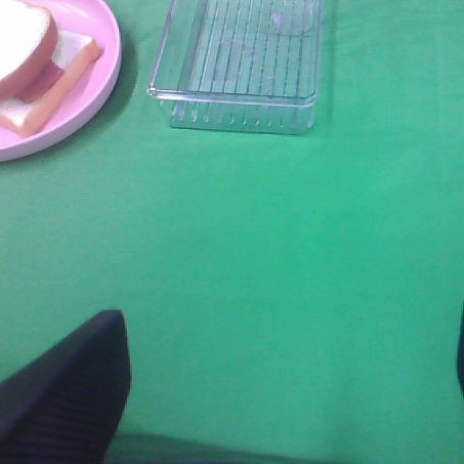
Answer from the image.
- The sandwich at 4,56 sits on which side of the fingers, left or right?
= left
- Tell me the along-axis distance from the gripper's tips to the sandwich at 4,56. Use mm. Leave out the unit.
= 322
